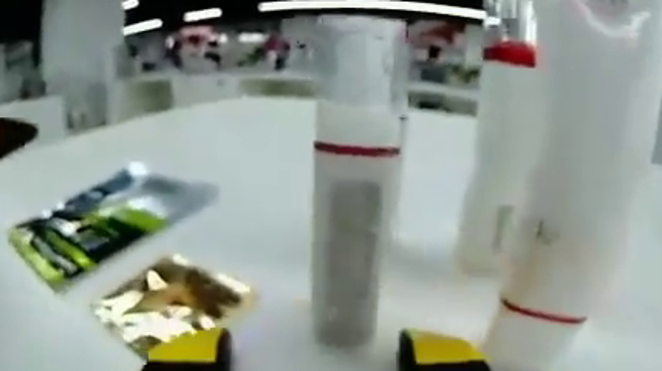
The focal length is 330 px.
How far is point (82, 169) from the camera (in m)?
0.33
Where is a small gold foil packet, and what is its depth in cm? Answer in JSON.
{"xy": [178, 299], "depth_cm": 15.0}
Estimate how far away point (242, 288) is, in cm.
16.5
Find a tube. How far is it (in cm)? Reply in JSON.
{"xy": [358, 121], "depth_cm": 9.9}
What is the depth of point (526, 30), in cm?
13.1
